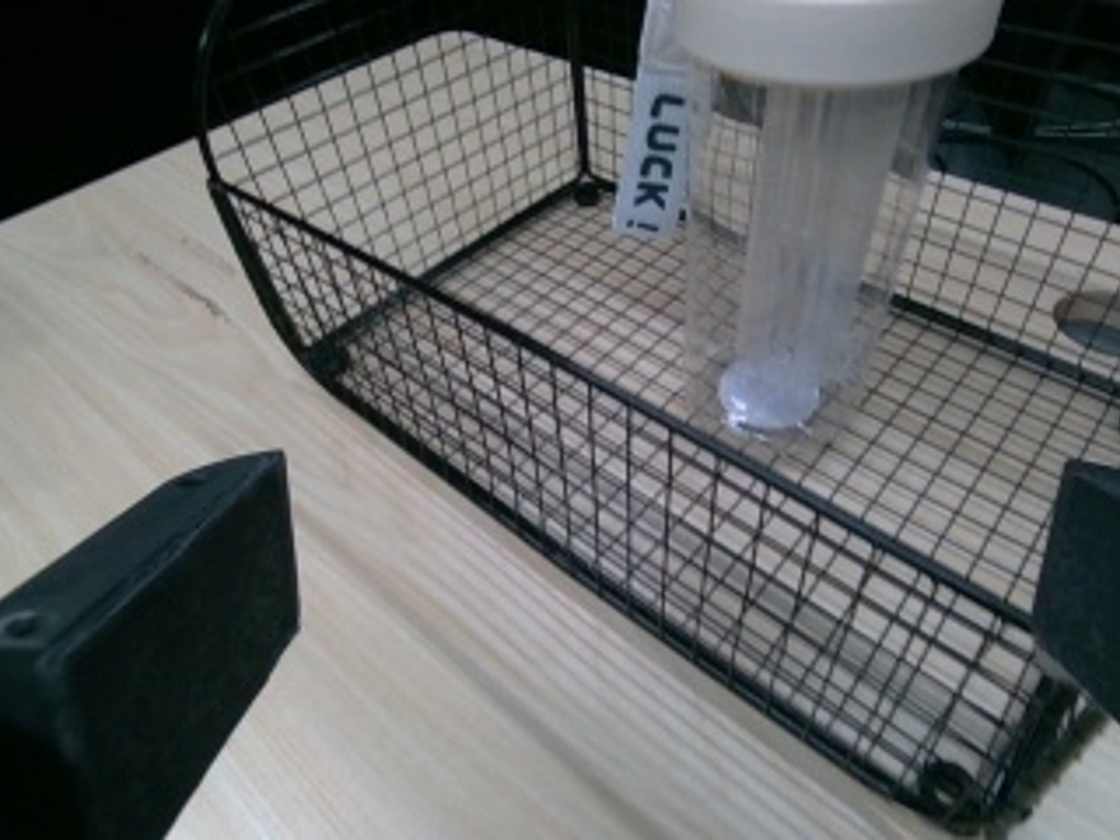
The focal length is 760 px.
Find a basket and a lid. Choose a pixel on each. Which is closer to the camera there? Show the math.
Basket: pixel (449, 264), depth ≈ 40.0 cm
Lid: pixel (785, 43), depth ≈ 17.9 cm
Comparison: 17.9 < 40.0
Closer to the camera: lid
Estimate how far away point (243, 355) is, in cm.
37.0
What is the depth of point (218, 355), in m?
0.371
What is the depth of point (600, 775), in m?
0.225
